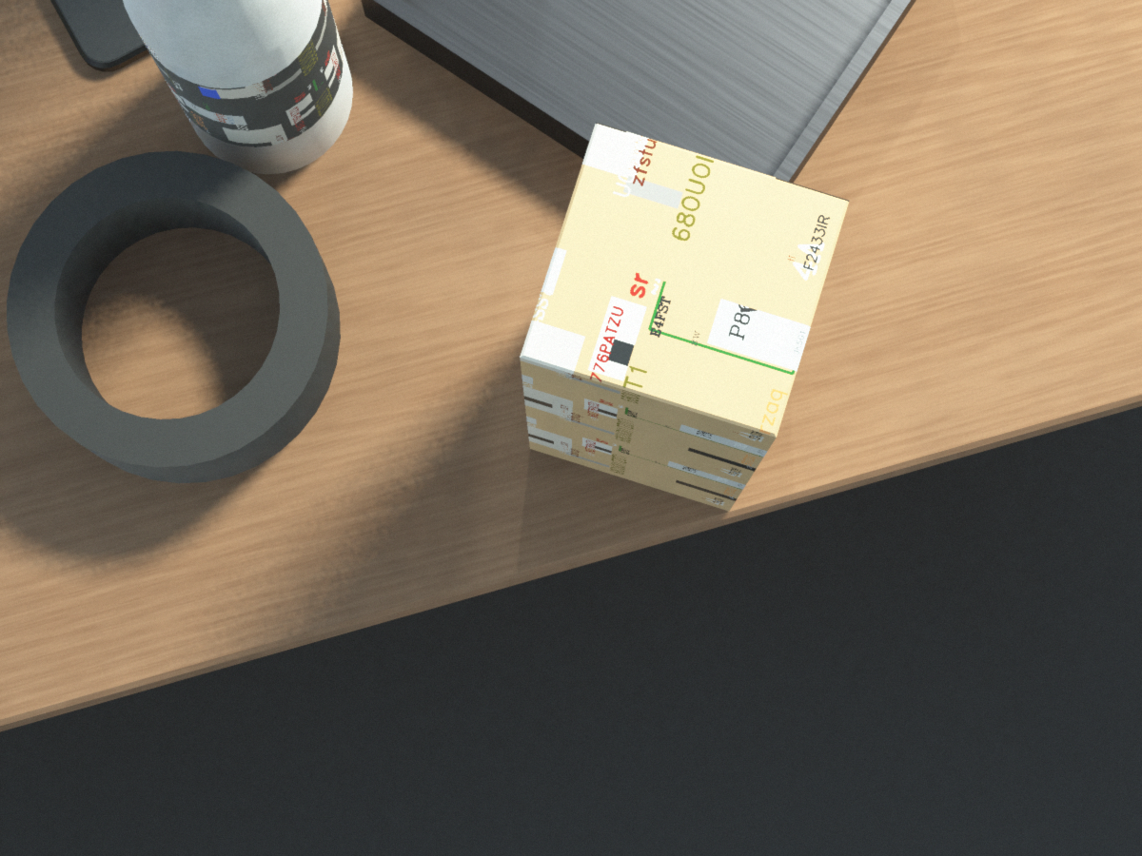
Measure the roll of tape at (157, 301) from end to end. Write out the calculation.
Physical span ≈ 11.5 cm
Opposite edges: (41, 214), (311, 417)
Span in pixels = √((311 − 41)² + (417 − 214)²) = 338 px
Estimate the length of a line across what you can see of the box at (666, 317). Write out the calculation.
Physical span ≈ 7.3 cm
Opposite edges: (545, 280), (800, 359)
Span in pixels = √((800 − 545)² + (359 − 280)²) = 267 px
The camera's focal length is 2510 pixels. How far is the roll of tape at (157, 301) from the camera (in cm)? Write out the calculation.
Distance = focal length × physical span ÷ span in pixels = 2510 × 11.5 ÷ 338 = 85.4 cm
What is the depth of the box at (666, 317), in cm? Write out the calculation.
Distance = focal length × physical span ÷ span in pixels = 2510 × 7.3 ÷ 267 = 68.6 cm
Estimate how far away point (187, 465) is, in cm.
83.9
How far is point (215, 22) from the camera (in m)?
0.744
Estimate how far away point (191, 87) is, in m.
0.795
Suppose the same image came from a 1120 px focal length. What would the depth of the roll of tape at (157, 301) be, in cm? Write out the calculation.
Distance = focal length × physical span ÷ span in pixels = 1120 × 11.5 ÷ 338 = 38.1 cm
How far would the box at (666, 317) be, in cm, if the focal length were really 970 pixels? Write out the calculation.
Distance = focal length × physical span ÷ span in pixels = 970 × 7.3 ÷ 267 = 26.5 cm
